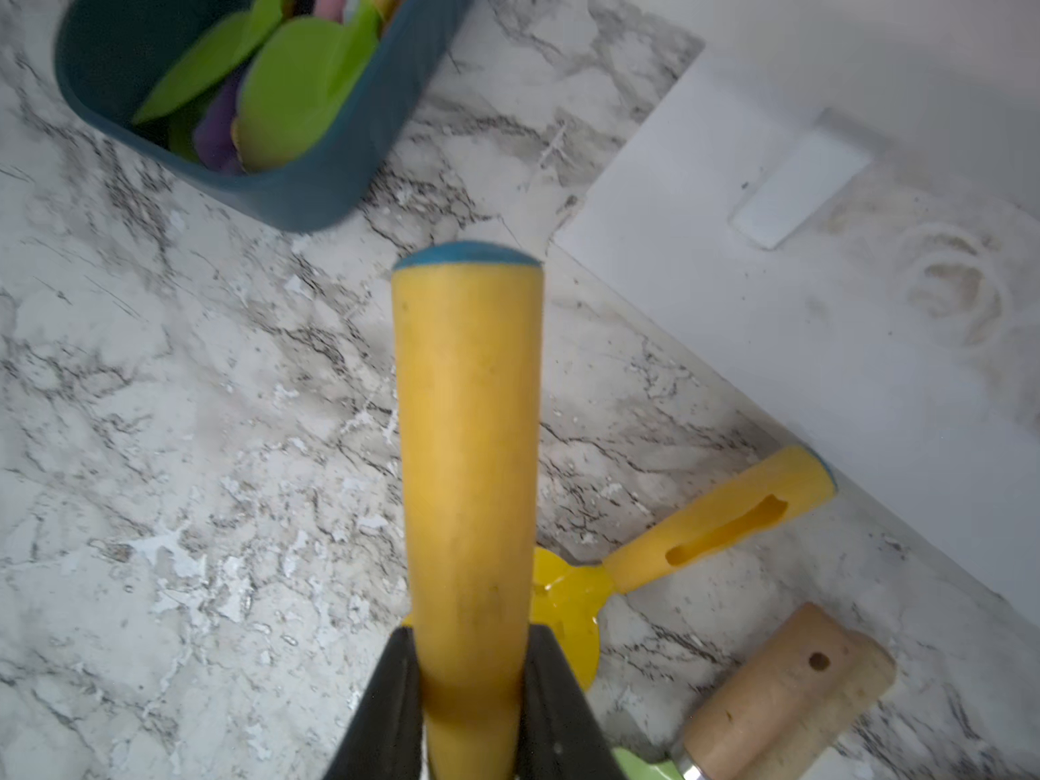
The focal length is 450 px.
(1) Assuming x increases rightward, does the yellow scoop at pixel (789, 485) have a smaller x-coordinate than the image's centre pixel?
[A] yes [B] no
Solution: [B]
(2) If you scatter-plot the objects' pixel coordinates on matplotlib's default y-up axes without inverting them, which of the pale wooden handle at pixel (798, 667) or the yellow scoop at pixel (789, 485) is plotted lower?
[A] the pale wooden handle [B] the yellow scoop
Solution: [B]
